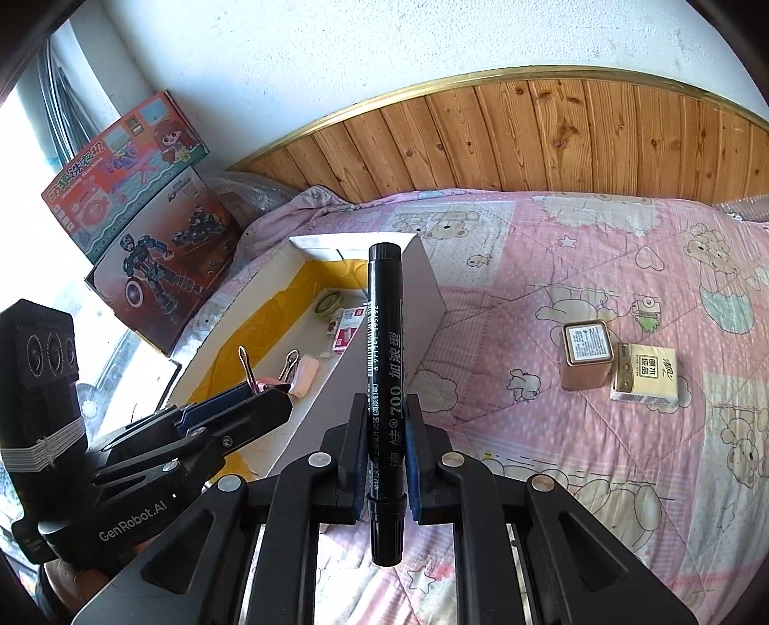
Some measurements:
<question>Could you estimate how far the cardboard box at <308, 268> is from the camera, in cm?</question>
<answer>45.0 cm</answer>
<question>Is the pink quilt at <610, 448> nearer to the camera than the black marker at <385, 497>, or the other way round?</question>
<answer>the black marker</answer>
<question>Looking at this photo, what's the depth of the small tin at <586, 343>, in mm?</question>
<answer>217 mm</answer>
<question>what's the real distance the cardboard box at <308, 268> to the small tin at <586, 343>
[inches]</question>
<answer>15.5 in</answer>
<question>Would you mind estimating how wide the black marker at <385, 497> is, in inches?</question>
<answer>0.5 in</answer>
